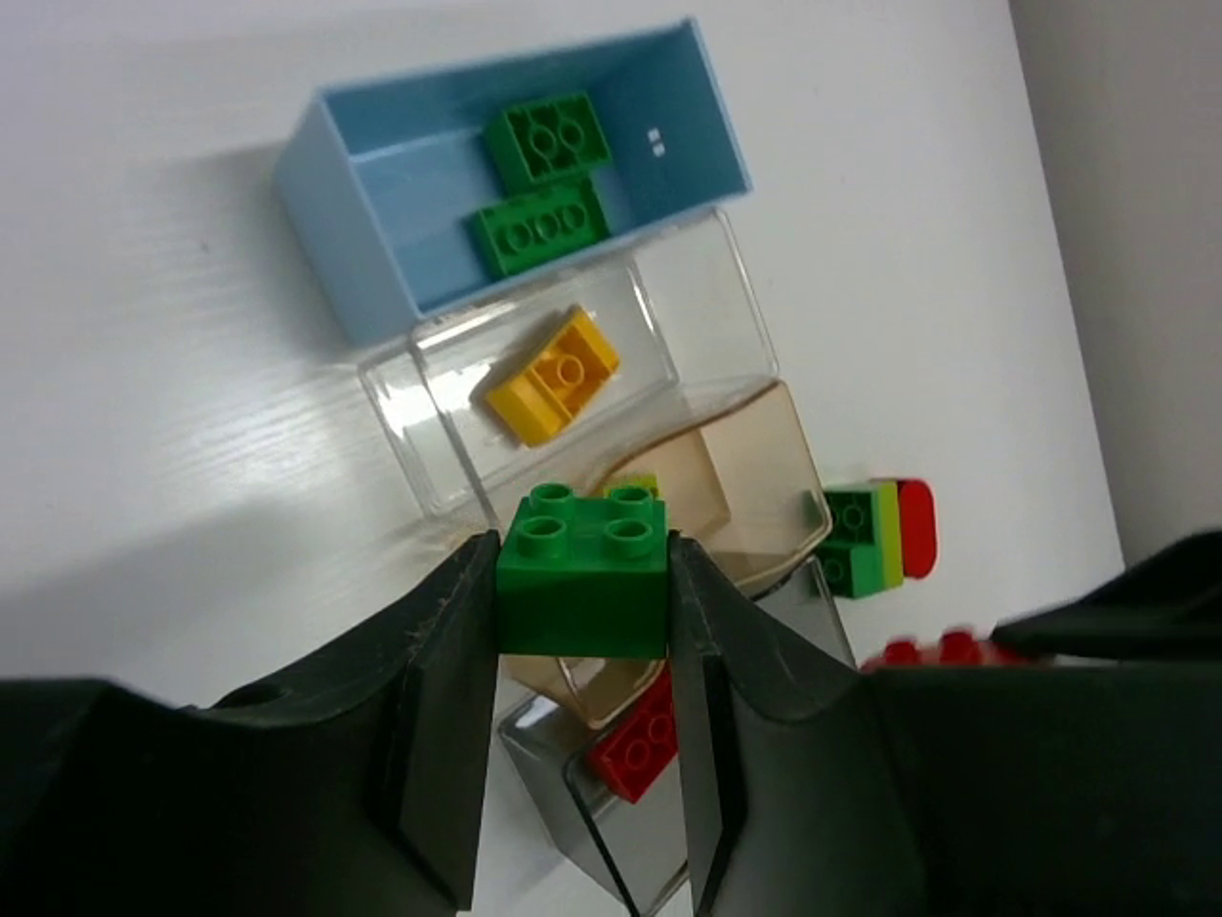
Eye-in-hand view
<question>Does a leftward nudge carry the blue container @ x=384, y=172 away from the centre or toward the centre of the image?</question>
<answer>Away from the centre.</answer>
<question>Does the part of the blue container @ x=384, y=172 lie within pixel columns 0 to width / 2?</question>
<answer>Yes.</answer>
